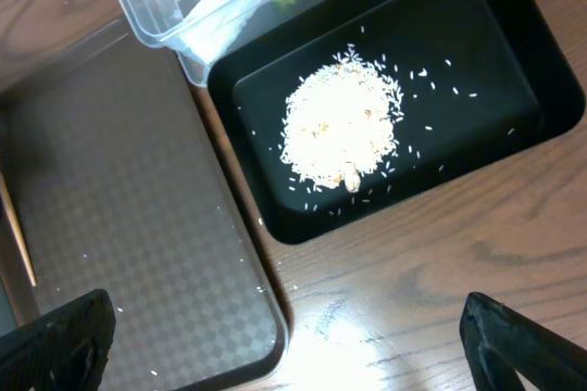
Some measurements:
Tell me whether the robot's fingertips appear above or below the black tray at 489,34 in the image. The robot's fingertips appear below the black tray at 489,34 in the image.
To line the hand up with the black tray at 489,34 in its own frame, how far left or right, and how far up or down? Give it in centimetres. In gripper coordinates, pointing the fingers straight at the black tray at 489,34 calls for a shift of 18 centimetres right and 7 centimetres up.
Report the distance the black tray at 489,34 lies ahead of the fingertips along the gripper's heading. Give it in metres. About 0.27 metres.
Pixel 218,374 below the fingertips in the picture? Yes.
